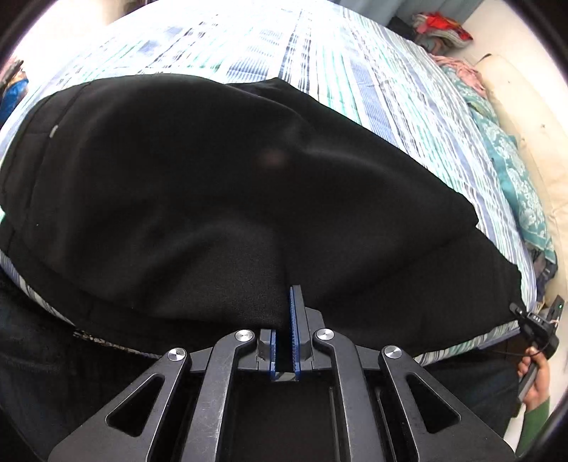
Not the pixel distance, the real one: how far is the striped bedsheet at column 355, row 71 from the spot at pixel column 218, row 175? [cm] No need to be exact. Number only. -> 40
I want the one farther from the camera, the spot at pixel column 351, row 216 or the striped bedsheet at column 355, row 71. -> striped bedsheet at column 355, row 71
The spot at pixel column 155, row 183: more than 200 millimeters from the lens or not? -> No.
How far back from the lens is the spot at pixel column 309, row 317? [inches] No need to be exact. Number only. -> 4
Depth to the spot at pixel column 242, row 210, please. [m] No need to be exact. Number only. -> 0.15
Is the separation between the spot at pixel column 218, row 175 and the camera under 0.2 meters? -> Yes.
